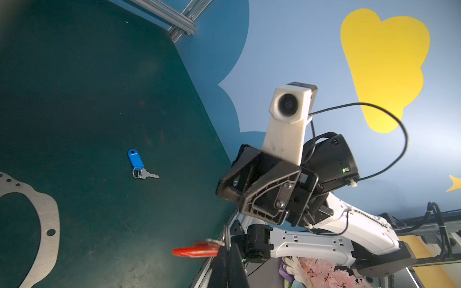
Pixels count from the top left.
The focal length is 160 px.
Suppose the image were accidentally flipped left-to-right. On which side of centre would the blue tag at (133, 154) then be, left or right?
Right.
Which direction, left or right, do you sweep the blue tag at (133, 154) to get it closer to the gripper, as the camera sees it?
Right.
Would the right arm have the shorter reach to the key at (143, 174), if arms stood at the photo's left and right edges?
No.
